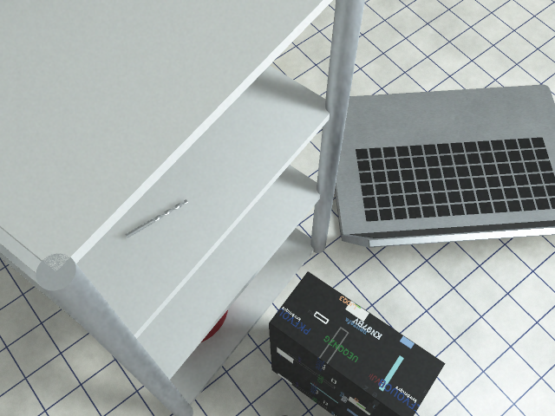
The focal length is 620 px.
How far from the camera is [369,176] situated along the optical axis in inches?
33.11

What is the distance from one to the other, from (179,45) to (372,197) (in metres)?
0.497

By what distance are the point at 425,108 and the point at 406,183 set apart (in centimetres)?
12.9

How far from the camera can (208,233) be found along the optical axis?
1.578 feet

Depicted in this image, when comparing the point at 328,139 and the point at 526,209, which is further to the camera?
the point at 526,209

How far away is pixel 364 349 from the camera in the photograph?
1.800 feet

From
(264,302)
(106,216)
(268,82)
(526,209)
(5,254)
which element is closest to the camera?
(106,216)

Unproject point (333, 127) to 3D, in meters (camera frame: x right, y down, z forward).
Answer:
(0.049, -0.071, 0.548)

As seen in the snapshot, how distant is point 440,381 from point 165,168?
0.516 m

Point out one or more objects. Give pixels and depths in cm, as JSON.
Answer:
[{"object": "laptop", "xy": [447, 166], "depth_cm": 84.8}, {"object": "box", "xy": [347, 355], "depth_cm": 54.6}]

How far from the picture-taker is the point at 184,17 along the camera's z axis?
1.257 feet

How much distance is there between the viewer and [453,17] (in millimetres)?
985

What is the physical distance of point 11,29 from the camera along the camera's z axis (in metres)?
0.380

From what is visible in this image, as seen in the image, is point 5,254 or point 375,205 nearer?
point 5,254

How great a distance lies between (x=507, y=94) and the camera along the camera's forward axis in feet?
2.961

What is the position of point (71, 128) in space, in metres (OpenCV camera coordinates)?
(-0.115, -0.044, 0.347)

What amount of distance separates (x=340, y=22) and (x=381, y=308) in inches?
16.99

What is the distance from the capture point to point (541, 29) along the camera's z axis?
97.3cm
